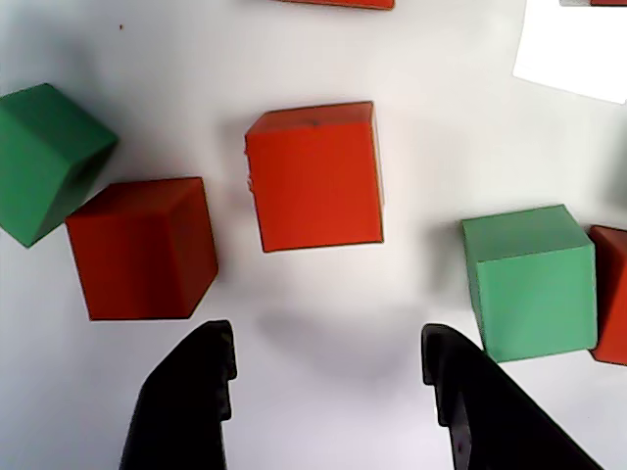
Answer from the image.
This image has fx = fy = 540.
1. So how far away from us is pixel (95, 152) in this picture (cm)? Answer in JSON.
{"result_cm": 9.4}
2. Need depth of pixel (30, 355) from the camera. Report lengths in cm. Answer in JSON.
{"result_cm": 12.0}
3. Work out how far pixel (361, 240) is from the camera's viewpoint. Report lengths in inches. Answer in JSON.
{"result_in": 3.5}
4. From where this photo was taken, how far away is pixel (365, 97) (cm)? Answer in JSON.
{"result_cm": 9.7}
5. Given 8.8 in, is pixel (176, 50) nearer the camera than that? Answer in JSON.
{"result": true}
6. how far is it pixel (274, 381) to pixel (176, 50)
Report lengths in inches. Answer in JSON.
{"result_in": 2.9}
